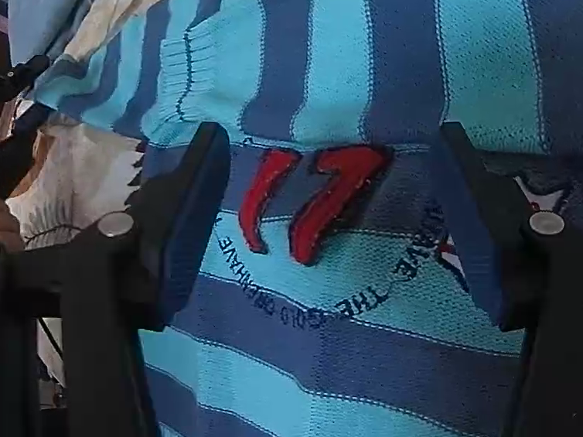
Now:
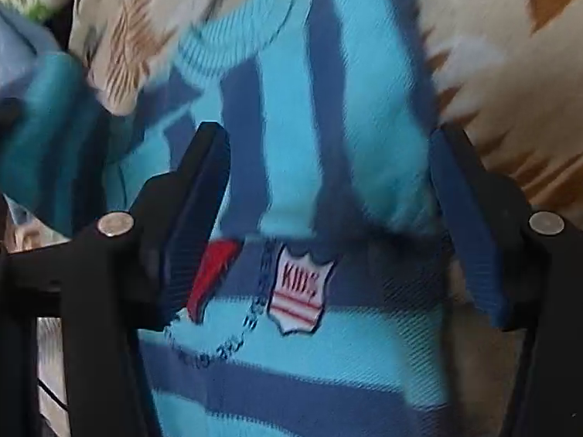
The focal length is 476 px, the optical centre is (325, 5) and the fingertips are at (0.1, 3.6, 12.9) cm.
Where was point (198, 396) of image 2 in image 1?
[293, 367]
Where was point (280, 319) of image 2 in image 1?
[459, 269]
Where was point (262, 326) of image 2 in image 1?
[427, 275]
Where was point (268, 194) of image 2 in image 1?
[443, 88]
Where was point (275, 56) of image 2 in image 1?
out of view
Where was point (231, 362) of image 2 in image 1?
[359, 322]
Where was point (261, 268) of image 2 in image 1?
[430, 191]
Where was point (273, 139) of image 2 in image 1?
[452, 14]
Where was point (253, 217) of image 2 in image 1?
[417, 118]
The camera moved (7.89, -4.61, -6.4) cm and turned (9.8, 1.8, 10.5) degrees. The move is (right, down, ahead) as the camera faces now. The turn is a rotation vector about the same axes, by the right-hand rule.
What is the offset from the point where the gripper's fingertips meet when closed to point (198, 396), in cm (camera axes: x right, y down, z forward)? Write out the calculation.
In image 1: (293, 367)
Lens distortion: too large to triangulate
Depth ≈ 19.3 cm
Right of the camera ≈ -7.2 cm
Down from the camera ≈ 22.0 cm
Offset = (right, down, depth) - fingertips = (-7.2, 22.0, 19.3) - (0.1, 3.6, 12.9) = (-7.3, 18.4, 6.4) cm
Would closing now pinch that exact spot? no
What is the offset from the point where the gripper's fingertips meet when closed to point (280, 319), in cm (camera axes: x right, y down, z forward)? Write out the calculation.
In image 1: (459, 269)
Lens distortion: too large to triangulate
Depth ≈ 18.5 cm
Right of the camera ≈ -2.1 cm
Down from the camera ≈ 14.5 cm
Offset = (right, down, depth) - fingertips = (-2.1, 14.5, 18.5) - (0.1, 3.6, 12.9) = (-2.2, 10.9, 5.6) cm
Would closing now pinch that exact spot? no
